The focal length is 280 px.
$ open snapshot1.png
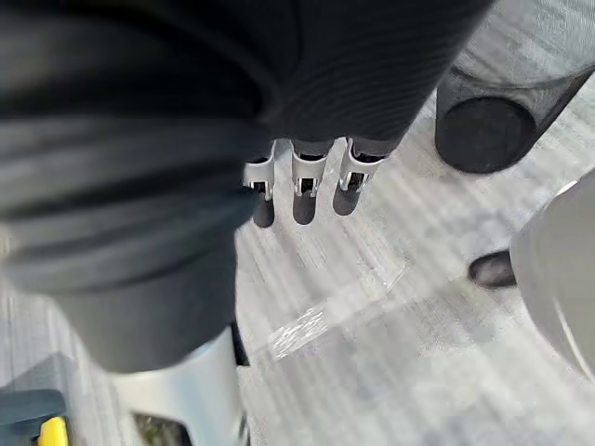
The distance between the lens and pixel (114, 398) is 73.1 cm.
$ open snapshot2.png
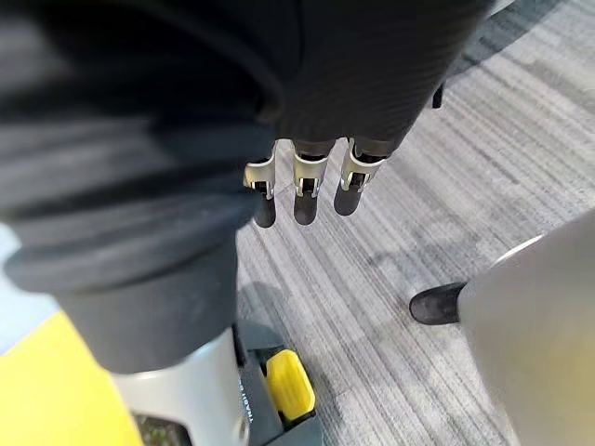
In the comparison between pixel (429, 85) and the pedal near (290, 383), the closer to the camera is pixel (429, 85).
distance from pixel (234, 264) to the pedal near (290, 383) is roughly 53.1 cm
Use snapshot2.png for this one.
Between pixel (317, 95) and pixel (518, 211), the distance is 60.8 cm.
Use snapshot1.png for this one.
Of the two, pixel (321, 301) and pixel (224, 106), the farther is pixel (321, 301).
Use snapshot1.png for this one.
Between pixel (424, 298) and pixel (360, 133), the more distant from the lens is pixel (424, 298).
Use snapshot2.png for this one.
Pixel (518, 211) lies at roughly 51.1 cm from the camera.
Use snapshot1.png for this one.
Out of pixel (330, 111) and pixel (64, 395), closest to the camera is pixel (330, 111).
